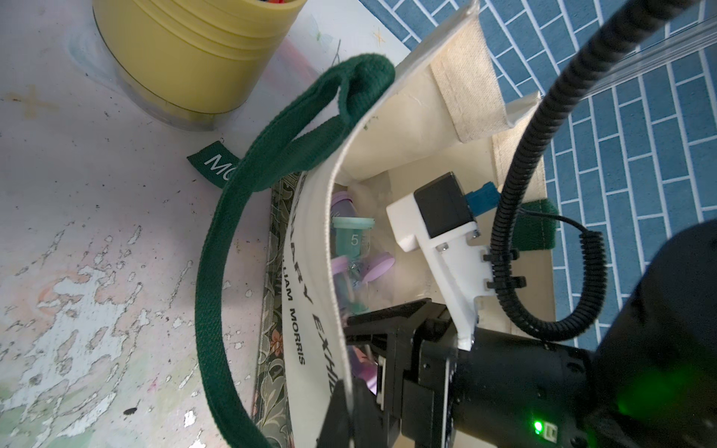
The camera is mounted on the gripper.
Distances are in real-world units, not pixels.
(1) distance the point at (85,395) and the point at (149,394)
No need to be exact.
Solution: 0.04 meters
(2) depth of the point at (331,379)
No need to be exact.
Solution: 0.09 meters
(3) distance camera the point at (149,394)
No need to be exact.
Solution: 0.21 meters
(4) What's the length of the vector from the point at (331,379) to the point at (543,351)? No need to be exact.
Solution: 0.12 meters
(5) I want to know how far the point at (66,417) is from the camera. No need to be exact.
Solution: 0.18 meters
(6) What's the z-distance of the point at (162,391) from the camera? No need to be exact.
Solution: 0.21 meters
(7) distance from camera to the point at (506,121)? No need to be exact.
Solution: 0.16 meters
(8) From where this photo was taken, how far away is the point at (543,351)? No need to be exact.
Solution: 0.13 meters
